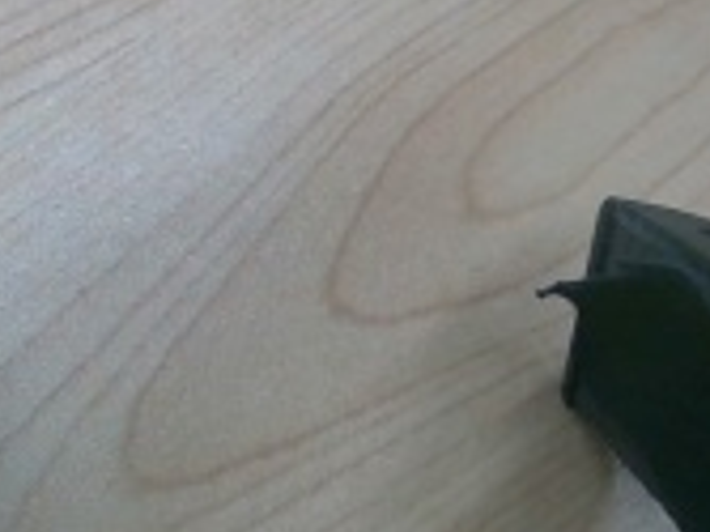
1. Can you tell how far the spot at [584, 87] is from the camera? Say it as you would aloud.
Thirteen centimetres.
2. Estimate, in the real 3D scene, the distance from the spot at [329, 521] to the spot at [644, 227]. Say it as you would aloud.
Four centimetres.
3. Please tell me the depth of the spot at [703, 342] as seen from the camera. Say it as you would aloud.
Eight centimetres.
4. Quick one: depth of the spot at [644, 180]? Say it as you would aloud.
Twelve centimetres.
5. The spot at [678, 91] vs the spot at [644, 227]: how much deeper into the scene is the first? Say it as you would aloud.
Four centimetres.
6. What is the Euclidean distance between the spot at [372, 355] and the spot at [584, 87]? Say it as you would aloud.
Five centimetres.
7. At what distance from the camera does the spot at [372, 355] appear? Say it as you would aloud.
Eleven centimetres.
